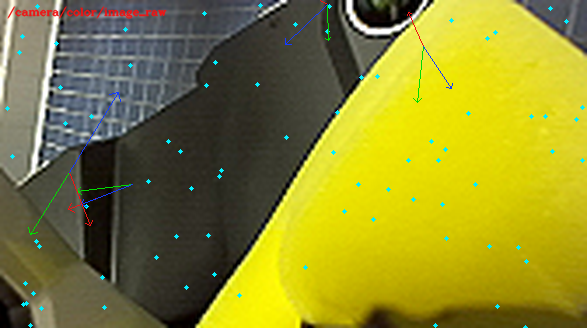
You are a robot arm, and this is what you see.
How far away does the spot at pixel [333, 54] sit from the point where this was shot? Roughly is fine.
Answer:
About 22 cm
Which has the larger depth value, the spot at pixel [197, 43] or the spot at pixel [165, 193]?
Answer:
The spot at pixel [197, 43]
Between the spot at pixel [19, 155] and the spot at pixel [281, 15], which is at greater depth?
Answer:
The spot at pixel [19, 155]
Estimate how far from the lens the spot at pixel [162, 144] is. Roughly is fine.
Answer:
About 36 cm
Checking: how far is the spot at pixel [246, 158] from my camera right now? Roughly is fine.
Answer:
About 25 cm
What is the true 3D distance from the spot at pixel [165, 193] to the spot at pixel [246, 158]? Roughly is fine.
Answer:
About 14 cm
